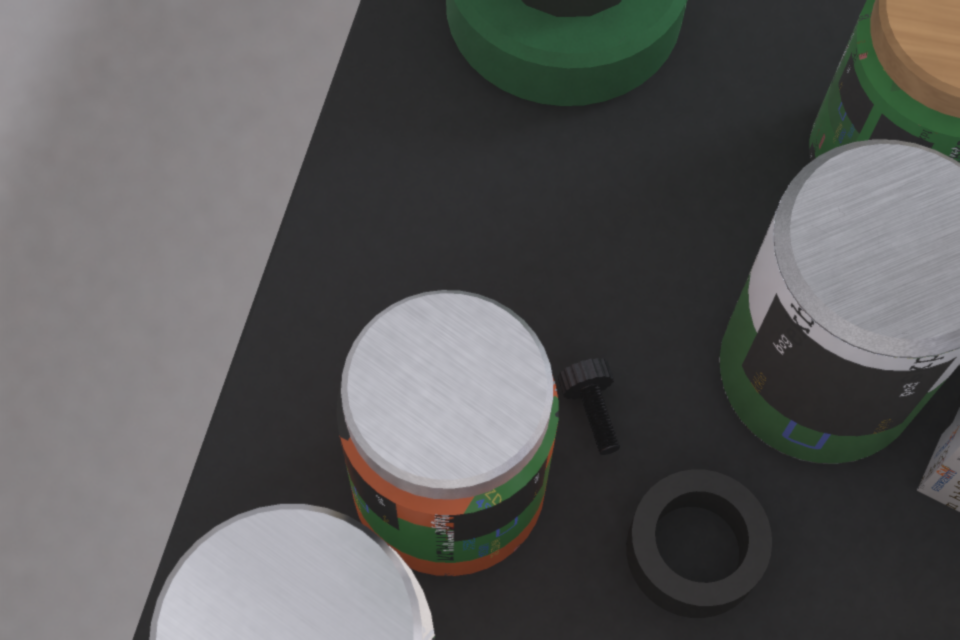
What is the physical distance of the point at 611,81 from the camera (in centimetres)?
57.3

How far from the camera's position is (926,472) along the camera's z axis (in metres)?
0.52

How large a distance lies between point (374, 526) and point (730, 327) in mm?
145

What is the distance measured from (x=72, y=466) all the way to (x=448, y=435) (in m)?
0.56

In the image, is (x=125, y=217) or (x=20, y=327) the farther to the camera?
(x=125, y=217)

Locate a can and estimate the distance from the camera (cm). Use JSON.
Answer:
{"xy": [849, 303], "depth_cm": 43.4}

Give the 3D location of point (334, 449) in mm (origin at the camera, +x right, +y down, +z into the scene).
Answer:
(-53, 47, 529)

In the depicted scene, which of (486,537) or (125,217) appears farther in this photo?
(125,217)

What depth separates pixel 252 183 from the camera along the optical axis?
3.871ft

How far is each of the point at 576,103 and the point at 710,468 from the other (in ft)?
0.51

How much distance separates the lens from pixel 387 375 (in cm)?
43.2

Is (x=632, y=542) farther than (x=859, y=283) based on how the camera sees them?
Yes

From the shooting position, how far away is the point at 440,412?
1.404ft

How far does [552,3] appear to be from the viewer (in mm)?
557

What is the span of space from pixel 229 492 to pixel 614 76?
21.6 centimetres

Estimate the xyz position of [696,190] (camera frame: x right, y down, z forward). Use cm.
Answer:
(8.5, -5.1, 57.4)

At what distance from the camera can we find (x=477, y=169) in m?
0.58

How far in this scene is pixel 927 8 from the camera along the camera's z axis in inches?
19.22
